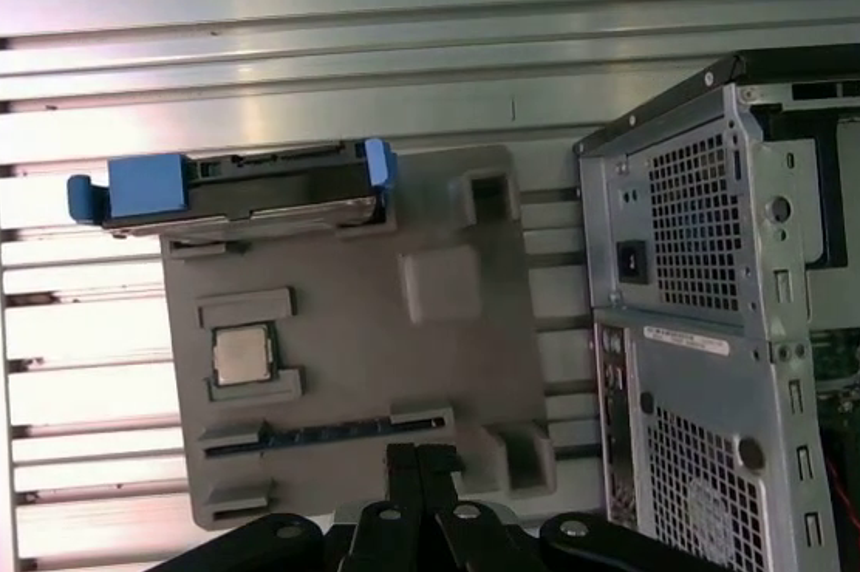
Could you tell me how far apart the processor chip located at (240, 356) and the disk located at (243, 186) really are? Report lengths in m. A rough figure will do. 0.16 m
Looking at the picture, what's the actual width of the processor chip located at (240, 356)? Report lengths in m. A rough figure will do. 0.03 m
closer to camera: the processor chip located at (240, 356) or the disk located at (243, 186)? the disk
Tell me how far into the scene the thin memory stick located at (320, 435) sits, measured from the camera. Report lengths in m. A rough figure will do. 0.35 m
